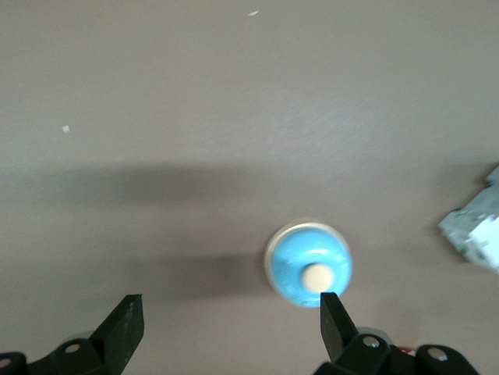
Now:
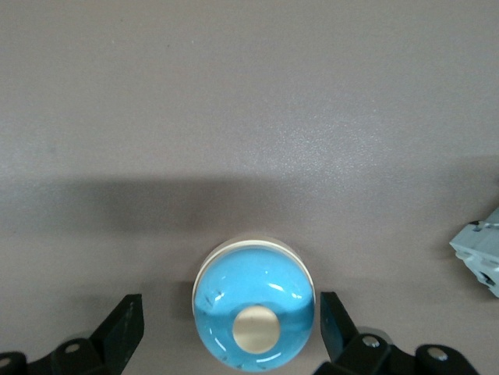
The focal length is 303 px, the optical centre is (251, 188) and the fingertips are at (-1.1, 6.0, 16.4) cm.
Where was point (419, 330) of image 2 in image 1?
[415, 283]
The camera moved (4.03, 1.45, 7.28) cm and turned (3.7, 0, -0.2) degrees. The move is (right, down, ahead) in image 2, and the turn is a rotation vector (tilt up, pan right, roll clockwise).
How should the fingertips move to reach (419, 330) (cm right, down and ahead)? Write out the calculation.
In image 1: (415, 283)
Lens distortion: small
Corrected for the turn = (415, 283) rotated by (-3.7, 0, 0.2) degrees = (418, 306)
Shift in y = 306 − 330 = -24 px
Pixels from centre = 306 − 188 = 118 px
Depth = (focal length × move down − pixels from centre × move ahead) ÷ shift = (303 × 1.45 − 118 × 7.28) ÷ (-24) = (439.35 − 859.04) ÷ (-24) = -419.69 ÷ (-24) = 17.5 cm
Right of the camera = (x − centre x) × depth ÷ focal length = (419 − 251) × 17.5 ÷ 303 = 9.7 cm
Down from the camera = (y − centre y) × depth ÷ focal length = (330 − 188) × 17.5 ÷ 303 = 8.2 cm
Offset = (right, down, depth) − fingertips = (9.7, 8.2, 17.5) − (-1.1, 6.0, 16.4) = (10.8, 2.2, 1.1) cm
Would closing now pinch that exact spot? no
